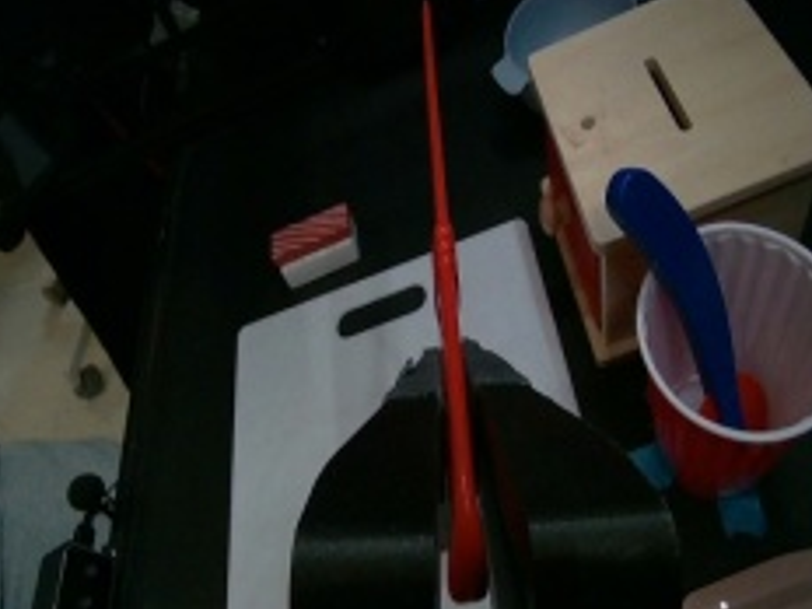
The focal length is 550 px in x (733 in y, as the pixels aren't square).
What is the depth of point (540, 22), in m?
0.541
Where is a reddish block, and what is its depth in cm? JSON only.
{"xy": [313, 239], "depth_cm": 48.8}
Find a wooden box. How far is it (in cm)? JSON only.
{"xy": [694, 106], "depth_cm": 34.4}
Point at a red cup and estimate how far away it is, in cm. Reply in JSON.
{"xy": [736, 351], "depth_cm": 33.5}
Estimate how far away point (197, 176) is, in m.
0.623
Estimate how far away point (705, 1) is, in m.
0.382
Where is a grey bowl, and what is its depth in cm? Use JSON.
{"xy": [568, 19], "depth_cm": 53.7}
